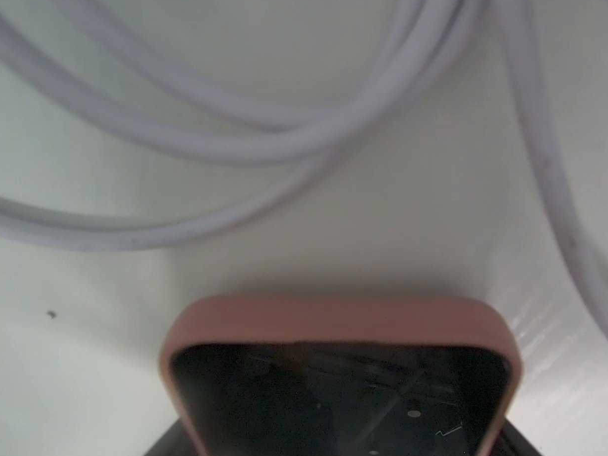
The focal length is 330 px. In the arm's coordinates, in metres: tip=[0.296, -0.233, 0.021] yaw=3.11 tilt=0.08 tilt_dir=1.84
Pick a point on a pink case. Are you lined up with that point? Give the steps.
Pink case: pixel (228, 318)
Going straight down, the gripper lands at: (339, 415)
Error right in the image ≈ -0.022 m
Error up in the image ≈ 0.042 m
Image right, in the arm's axes = (cos(yaw), sin(yaw)) = (cos(3.11), sin(3.11)) = (-1.000, 0.032)
Image up, in the arm's axes = (-sin(yaw), cos(yaw)) = (-0.032, -1.000)
Move = error right × image right + error up × image up = -0.022 × (-1.000, 0.032) + 0.042 × (-0.032, -1.000) = (0.021, -0.043) m
New position = tip + move = (0.296, -0.233) + (0.021, -0.043) = (0.317, -0.276) m
Length of the move = √(0.021² + (-0.043)²) = 0.048 m
Lined up (within 0.02 m)? 0.048 ≥ 0.02, so no
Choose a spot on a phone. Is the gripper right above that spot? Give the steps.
Phone: pixel (341, 401)
Going straight down, the gripper lands at: (339, 415)
Error right in the image ≈ 0.000 m
Error up in the image ≈ 0.024 m
Image right, in the arm's axes = (cos(yaw), sin(yaw)) = (cos(3.11), sin(3.11)) = (-1.000, 0.032)
Image up, in the arm's axes = (-sin(yaw), cos(yaw)) = (-0.032, -1.000)
Move = error right × image right + error up × image up = 0.000 × (-1.000, 0.032) + 0.024 × (-0.032, -1.000) = (-0.001, -0.024) m
New position = tip + move = (0.296, -0.233) + (-0.001, -0.024) = (0.295, -0.257) m
Length of the move = √((-0.001)² + (-0.024)²) = 0.024 m
Lined up (within 0.02 m)? 0.024 ≥ 0.02, so no
